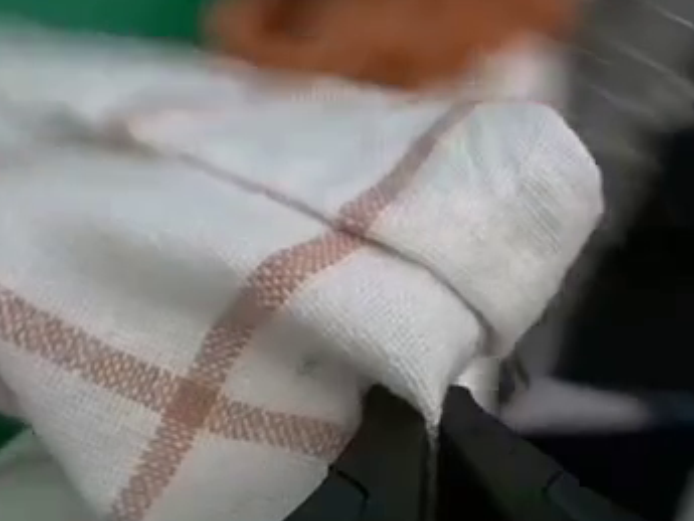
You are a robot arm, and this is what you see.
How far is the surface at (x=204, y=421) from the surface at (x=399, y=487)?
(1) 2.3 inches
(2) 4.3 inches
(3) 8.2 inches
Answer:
1
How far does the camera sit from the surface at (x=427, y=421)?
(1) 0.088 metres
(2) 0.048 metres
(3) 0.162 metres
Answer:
1
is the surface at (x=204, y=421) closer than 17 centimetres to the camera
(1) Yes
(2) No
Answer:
1
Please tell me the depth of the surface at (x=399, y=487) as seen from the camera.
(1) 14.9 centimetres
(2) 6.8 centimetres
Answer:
2
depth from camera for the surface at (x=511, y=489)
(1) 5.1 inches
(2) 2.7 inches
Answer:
2
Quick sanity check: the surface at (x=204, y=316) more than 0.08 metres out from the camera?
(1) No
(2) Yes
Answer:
2
